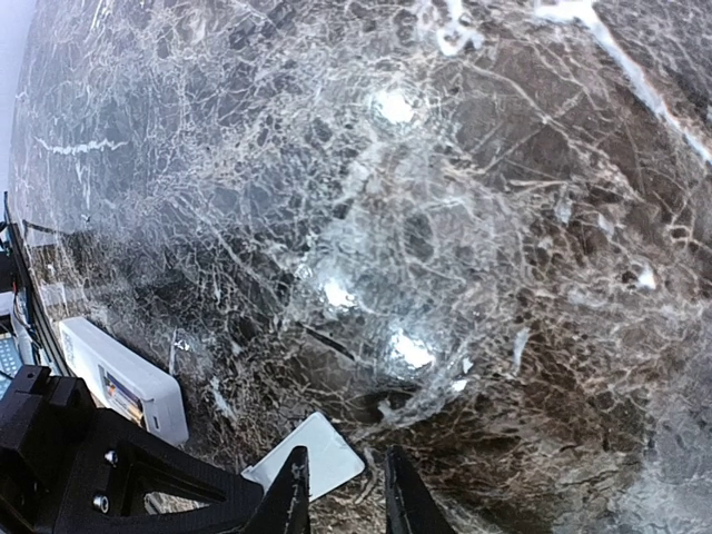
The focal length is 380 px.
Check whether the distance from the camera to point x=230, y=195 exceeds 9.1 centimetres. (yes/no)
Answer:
yes
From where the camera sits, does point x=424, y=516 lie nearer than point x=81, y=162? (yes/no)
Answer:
yes
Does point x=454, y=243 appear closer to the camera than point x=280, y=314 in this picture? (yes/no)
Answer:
yes
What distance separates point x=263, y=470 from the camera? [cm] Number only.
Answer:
13.6
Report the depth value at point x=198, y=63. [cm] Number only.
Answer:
12.5
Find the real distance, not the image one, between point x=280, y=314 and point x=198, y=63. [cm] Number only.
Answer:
10.0
